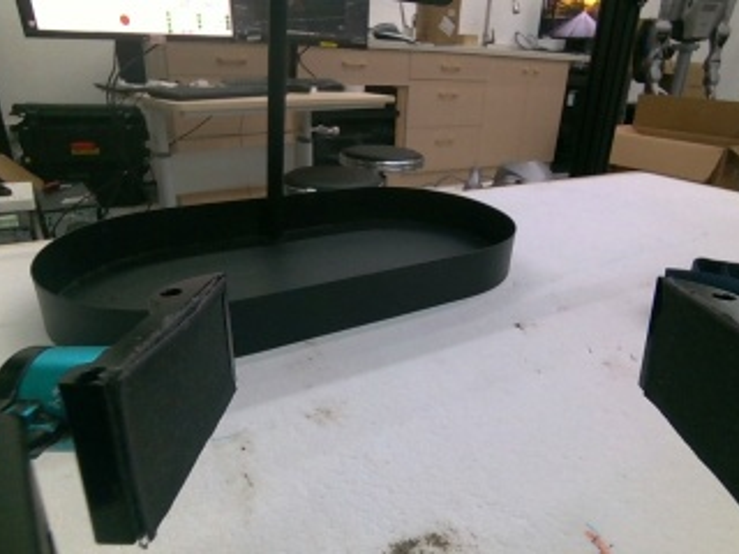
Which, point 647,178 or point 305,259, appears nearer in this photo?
point 305,259

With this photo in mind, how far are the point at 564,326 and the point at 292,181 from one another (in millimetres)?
1307

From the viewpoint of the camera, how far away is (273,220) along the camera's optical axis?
0.379 m

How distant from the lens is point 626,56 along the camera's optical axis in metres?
1.356

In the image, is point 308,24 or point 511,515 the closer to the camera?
point 511,515

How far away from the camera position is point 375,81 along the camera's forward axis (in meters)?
2.763

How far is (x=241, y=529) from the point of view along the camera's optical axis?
6.03 inches

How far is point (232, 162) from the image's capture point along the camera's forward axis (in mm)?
1908

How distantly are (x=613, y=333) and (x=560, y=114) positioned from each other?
3.718m

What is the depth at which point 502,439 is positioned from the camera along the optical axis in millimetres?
192

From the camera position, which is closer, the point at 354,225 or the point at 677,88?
the point at 354,225

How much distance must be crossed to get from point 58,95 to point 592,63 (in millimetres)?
2642

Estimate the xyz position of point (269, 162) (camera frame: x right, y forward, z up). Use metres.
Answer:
(-0.071, 0.356, 0.080)

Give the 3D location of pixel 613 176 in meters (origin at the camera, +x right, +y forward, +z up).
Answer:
(0.323, 0.652, 0.133)

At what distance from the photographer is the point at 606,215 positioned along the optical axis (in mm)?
480

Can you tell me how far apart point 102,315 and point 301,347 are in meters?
0.088

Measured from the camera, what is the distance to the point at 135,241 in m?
0.334

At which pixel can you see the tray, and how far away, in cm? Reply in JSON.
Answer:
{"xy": [280, 271], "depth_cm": 33.4}
